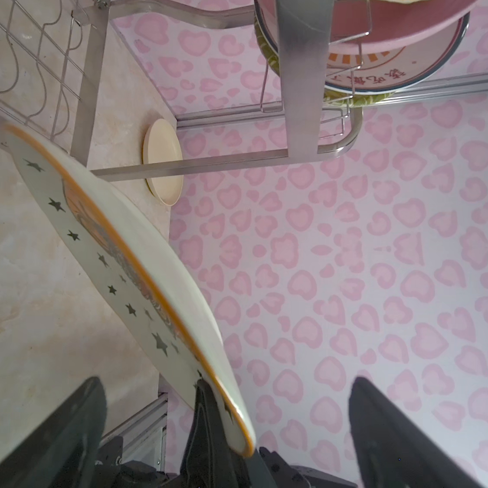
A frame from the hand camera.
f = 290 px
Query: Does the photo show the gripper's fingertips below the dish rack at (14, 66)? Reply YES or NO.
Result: YES.
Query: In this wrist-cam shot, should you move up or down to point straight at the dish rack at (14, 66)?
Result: Up.
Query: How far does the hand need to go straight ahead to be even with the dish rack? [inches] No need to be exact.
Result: 14 inches.
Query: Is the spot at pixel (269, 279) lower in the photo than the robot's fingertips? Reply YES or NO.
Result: NO.
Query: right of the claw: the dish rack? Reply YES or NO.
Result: NO.
